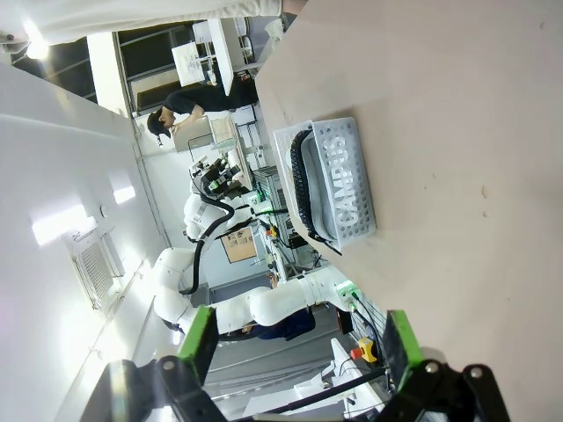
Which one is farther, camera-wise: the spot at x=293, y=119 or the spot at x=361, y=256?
spot at x=293, y=119

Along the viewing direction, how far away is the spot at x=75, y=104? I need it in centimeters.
296.4

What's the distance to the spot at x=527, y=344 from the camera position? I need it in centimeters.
22.7

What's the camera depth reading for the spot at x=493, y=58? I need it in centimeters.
19.1

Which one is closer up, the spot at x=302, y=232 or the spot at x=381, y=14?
spot at x=381, y=14

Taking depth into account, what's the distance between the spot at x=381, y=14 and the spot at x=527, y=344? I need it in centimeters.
38.9

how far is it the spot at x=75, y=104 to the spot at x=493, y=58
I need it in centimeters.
394.2

